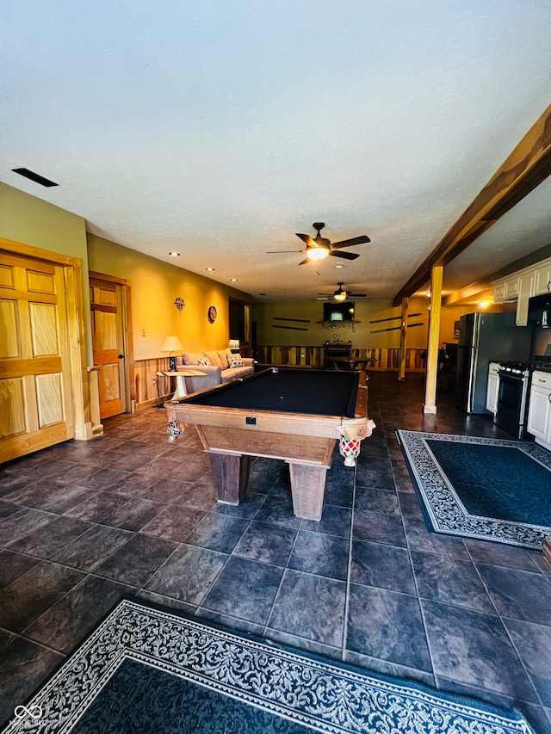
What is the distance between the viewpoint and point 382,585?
5.27ft

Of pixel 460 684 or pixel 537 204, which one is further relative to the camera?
pixel 537 204

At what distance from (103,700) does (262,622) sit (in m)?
0.64

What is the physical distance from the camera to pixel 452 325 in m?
10.5

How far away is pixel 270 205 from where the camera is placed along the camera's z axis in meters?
3.23

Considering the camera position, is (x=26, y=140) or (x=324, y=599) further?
(x=26, y=140)

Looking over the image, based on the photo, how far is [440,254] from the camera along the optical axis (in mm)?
4605

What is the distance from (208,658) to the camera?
1.23 meters

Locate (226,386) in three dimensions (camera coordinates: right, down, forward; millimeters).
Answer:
(-462, 188, 2855)

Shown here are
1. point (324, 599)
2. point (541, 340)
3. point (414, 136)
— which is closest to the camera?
point (324, 599)

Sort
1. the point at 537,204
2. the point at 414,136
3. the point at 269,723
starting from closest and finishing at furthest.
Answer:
the point at 269,723
the point at 414,136
the point at 537,204

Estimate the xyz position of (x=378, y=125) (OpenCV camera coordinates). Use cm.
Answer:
(68, -160, 199)

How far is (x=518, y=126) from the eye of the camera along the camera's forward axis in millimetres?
1958

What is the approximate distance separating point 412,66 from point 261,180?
1429mm

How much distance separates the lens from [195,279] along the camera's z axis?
675 cm

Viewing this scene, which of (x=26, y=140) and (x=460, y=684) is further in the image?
(x=26, y=140)

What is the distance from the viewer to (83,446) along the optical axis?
11.8 ft

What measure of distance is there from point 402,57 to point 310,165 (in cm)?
103

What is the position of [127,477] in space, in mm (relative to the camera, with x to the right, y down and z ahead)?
(-1395, 1041, 2840)

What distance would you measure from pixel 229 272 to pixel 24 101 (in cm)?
482

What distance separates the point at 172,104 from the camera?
1825mm

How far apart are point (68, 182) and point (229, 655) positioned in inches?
146

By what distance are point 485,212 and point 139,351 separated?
5.08 meters
